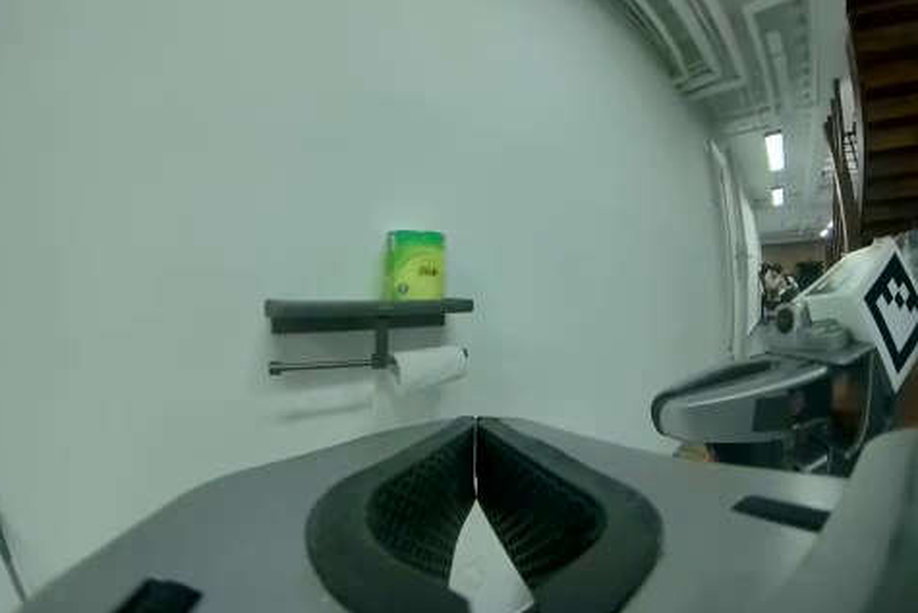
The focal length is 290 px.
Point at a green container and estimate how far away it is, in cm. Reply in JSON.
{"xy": [414, 254], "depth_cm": 40.3}
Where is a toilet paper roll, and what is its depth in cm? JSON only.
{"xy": [422, 368], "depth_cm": 38.7}
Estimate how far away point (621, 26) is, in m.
1.195
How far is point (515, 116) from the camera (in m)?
0.653
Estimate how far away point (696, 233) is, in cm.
150.3
